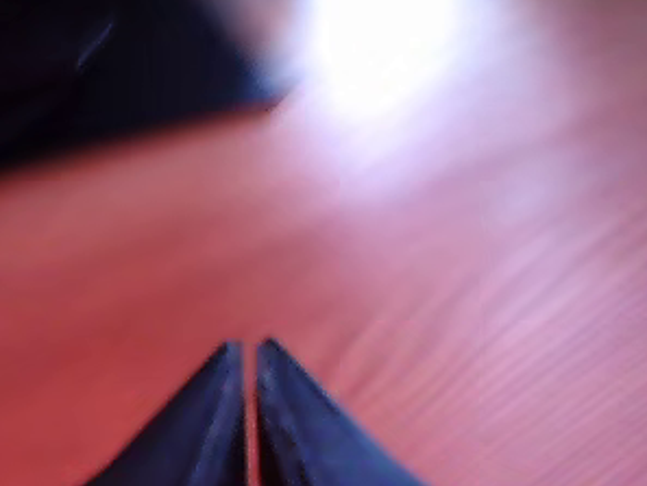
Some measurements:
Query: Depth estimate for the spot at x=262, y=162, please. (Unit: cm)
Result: Roughly 41.3 centimeters
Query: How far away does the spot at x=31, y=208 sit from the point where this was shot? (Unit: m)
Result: Roughly 0.389 meters
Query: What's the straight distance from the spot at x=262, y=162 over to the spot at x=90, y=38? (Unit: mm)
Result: Roughly 126 millimeters
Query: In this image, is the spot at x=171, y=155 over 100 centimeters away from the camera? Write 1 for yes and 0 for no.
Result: 0
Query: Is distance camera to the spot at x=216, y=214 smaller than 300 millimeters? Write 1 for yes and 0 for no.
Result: 0
